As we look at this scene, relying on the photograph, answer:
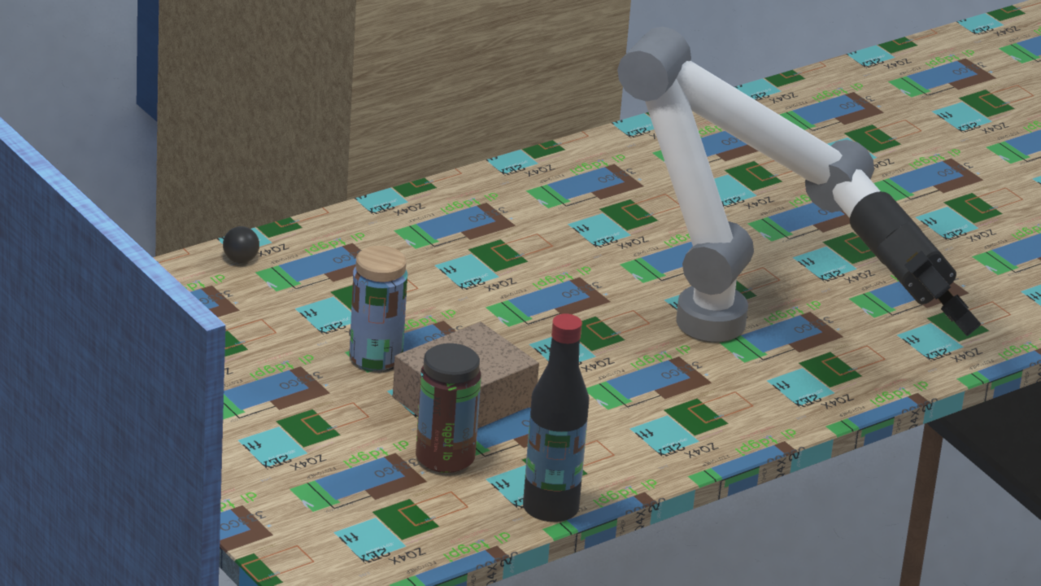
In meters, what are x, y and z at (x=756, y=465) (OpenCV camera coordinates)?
(0.256, 0.187, 3.801)

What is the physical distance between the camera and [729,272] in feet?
12.942

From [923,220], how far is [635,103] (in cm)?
214.9

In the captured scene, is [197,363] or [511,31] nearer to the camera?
[197,363]

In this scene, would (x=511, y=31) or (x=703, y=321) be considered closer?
(x=703, y=321)

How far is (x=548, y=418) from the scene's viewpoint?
142.51 inches

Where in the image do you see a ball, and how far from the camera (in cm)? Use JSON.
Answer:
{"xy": [241, 244], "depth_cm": 404.8}

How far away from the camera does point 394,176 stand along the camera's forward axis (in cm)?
517.0

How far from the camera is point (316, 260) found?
409.3 cm

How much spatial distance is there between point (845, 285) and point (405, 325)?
0.532 metres

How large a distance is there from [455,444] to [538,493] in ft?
0.371

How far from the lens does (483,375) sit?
381.1 cm

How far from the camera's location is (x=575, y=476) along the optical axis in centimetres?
366.7

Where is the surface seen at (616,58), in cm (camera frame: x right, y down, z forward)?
(14.5, -35.5, 532.4)

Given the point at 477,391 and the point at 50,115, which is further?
the point at 50,115

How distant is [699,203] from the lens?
154.86 inches

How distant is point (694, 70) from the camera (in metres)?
3.903

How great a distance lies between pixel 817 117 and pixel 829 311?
0.458 metres

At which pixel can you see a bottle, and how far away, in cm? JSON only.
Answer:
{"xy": [557, 429], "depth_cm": 362.4}
